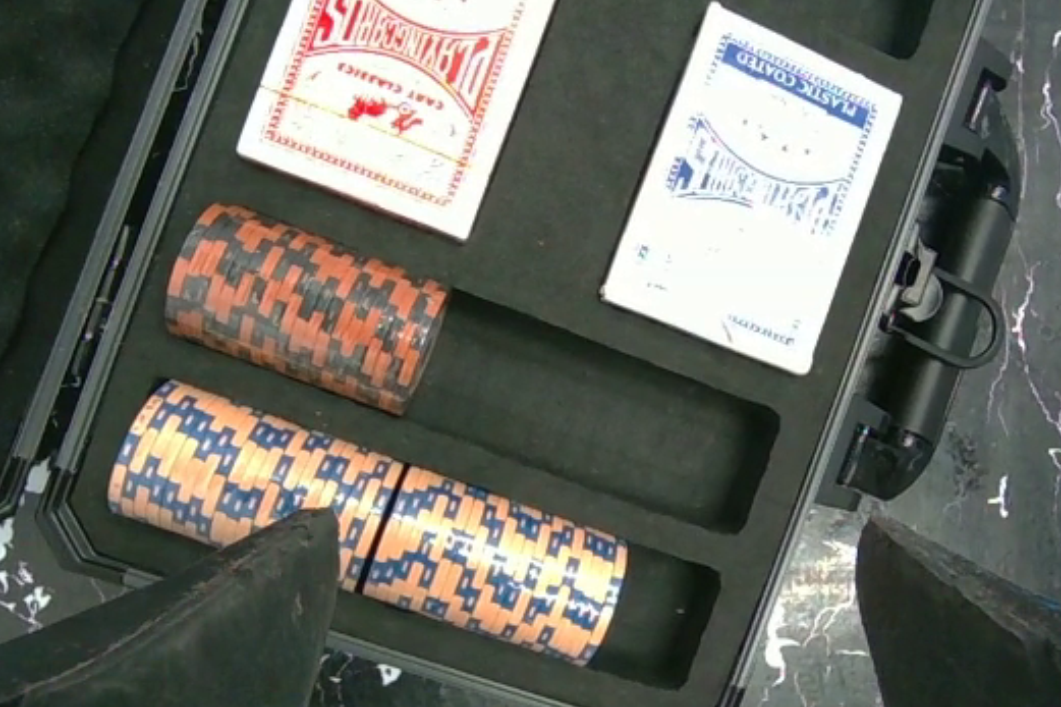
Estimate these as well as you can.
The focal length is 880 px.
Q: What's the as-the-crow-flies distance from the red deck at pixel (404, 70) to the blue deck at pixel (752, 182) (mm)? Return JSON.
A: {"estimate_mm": 103}
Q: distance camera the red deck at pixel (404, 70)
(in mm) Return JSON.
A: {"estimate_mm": 240}
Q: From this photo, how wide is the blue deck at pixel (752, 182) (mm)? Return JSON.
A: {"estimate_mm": 65}
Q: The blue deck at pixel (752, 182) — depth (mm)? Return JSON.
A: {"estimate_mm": 256}
